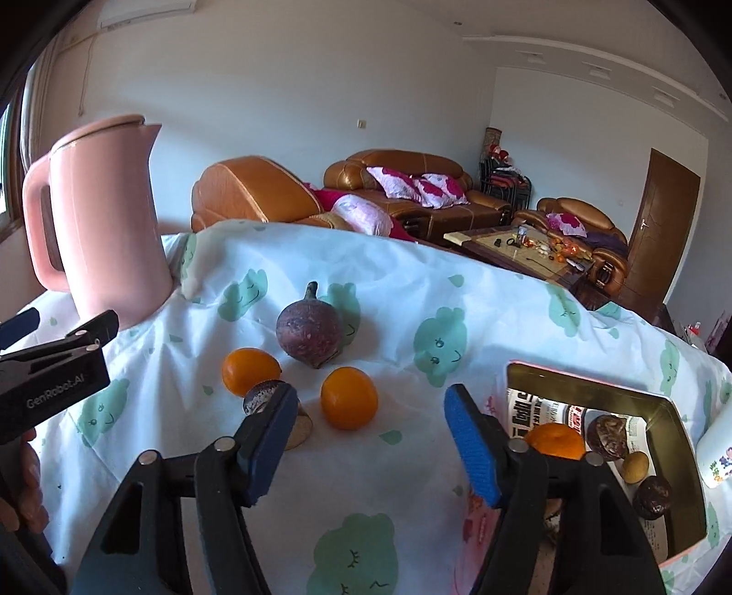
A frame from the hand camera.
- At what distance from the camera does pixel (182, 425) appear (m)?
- 0.15 m
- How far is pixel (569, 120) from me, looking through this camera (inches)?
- 98 in
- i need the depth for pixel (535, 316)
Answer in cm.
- 21 cm
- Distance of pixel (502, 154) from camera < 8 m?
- Yes
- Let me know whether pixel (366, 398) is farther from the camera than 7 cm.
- Yes
